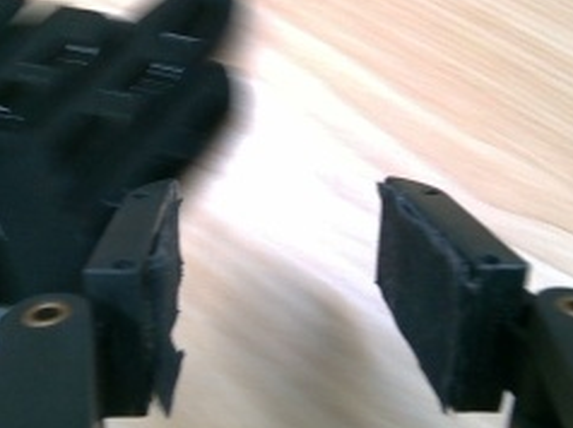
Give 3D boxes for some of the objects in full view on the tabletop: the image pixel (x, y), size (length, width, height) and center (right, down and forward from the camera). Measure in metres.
black plastic object: [451, 287]; [0.045, 0.012, 0.047]; [0.027, 0.014, 0.106] m

